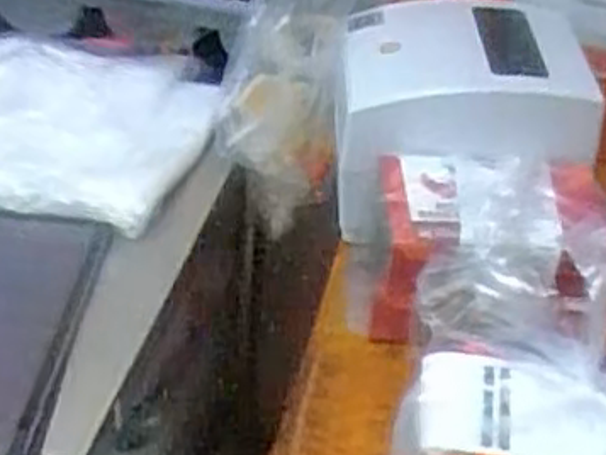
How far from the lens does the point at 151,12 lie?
1164 millimetres

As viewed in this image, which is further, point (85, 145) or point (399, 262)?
point (85, 145)

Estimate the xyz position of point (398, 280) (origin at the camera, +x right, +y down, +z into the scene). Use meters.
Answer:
(0.072, 0.040, 0.777)

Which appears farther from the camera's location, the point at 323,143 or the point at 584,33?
the point at 584,33

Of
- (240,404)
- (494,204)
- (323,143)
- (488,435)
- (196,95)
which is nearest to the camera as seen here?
(488,435)

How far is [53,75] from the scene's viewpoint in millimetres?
1081

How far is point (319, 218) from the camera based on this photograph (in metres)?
1.101

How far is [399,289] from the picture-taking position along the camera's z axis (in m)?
0.777

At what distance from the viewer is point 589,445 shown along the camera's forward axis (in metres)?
0.593

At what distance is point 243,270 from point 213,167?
247 millimetres

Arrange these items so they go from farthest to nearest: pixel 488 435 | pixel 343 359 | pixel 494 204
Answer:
pixel 343 359 > pixel 494 204 > pixel 488 435

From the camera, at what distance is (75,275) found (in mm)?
939

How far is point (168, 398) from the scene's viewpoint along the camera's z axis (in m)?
1.315

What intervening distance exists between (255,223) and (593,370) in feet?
1.847

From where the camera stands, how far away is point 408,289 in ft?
2.537

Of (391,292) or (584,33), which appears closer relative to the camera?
(391,292)

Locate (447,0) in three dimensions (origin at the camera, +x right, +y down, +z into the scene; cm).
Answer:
(14.1, -22.3, 99.8)

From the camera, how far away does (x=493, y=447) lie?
600mm

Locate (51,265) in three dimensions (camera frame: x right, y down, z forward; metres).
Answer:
(-0.211, 0.032, 0.934)

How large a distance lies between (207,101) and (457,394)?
0.575m

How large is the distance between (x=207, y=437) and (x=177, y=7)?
538mm

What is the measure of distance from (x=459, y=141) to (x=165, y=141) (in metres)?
0.273

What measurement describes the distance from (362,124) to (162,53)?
0.295m
